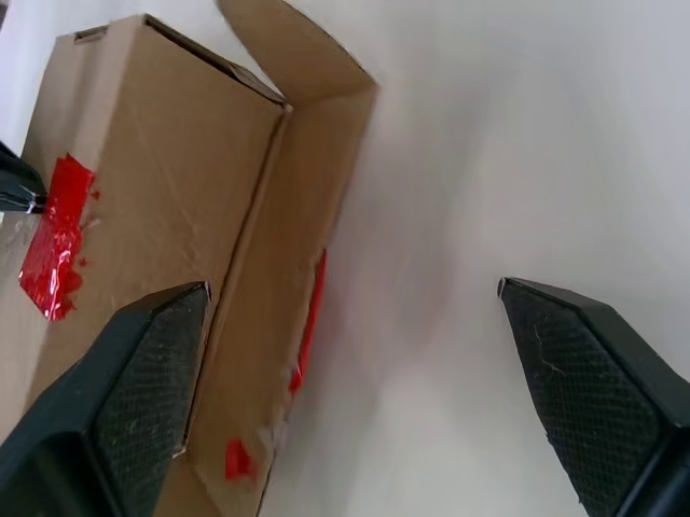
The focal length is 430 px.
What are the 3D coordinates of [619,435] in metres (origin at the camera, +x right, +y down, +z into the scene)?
(0.042, 0.027, 0.062)

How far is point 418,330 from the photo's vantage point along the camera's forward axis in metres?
0.118

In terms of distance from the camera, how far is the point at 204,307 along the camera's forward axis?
3.91 inches

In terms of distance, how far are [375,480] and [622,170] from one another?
10.2cm

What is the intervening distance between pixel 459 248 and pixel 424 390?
0.040 metres

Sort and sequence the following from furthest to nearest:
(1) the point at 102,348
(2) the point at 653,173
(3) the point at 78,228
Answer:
1. (3) the point at 78,228
2. (2) the point at 653,173
3. (1) the point at 102,348

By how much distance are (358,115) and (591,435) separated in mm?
107

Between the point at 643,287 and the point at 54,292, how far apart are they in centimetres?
15.2

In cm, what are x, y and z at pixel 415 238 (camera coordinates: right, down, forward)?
(2.3, -0.5, 12.4)

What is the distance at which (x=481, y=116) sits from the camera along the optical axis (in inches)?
4.59

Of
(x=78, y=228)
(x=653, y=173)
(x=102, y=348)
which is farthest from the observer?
(x=78, y=228)

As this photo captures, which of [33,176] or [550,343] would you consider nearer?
[550,343]

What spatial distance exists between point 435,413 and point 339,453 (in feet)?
0.117

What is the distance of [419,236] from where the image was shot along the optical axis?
12.3 centimetres

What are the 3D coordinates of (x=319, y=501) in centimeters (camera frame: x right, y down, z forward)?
(-0.5, 7.5, 12.9)

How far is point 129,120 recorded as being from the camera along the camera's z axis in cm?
12.3

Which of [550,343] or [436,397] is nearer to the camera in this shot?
[550,343]

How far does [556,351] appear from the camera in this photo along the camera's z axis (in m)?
0.077

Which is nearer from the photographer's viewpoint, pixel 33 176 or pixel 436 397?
pixel 436 397

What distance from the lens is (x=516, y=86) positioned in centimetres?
11.2

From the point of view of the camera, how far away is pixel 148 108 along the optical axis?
126 mm

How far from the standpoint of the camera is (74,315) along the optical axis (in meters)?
0.125
